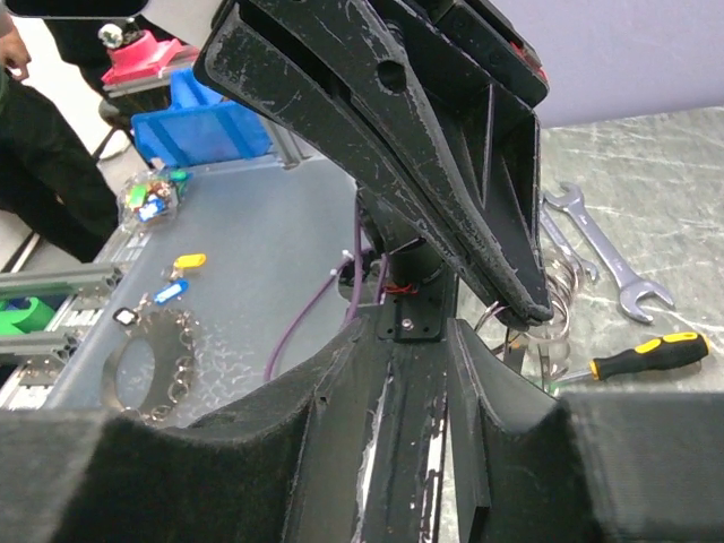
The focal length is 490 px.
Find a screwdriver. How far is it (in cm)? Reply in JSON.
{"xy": [671, 351], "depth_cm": 42.5}
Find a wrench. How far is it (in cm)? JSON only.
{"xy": [637, 287], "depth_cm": 49.9}
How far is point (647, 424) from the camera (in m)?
0.03
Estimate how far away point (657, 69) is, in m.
0.66
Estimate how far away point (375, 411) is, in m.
0.48
